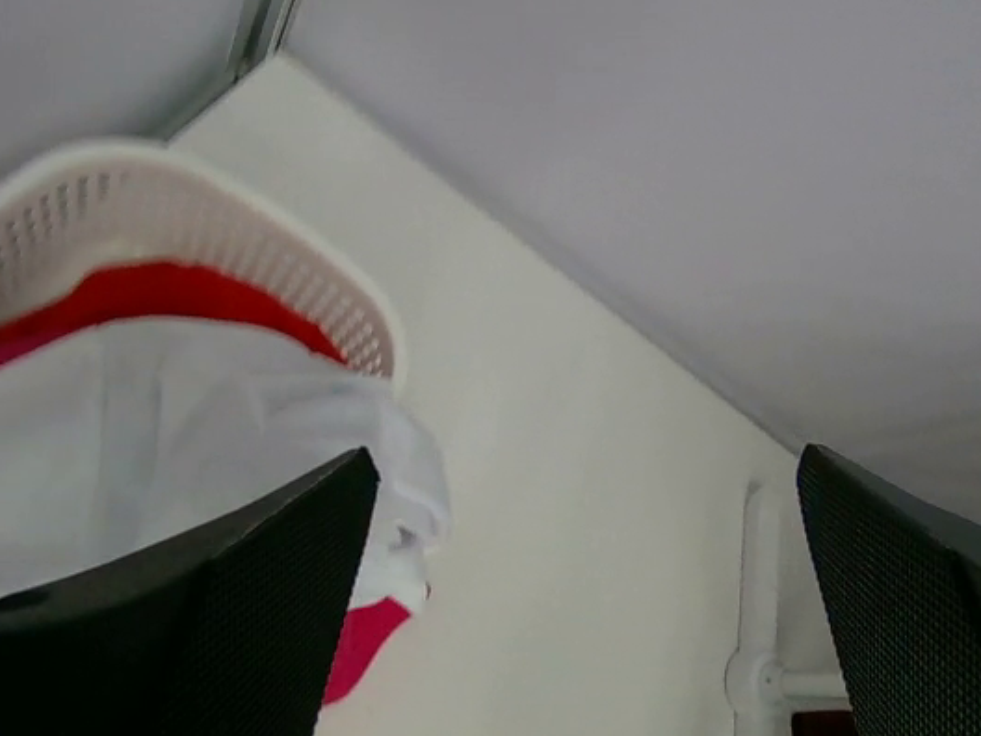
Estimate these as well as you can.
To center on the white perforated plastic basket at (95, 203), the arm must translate left.
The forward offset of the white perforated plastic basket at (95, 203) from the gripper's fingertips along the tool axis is 28 cm.
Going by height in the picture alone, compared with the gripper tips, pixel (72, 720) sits lower.
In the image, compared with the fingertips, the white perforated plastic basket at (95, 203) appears higher.
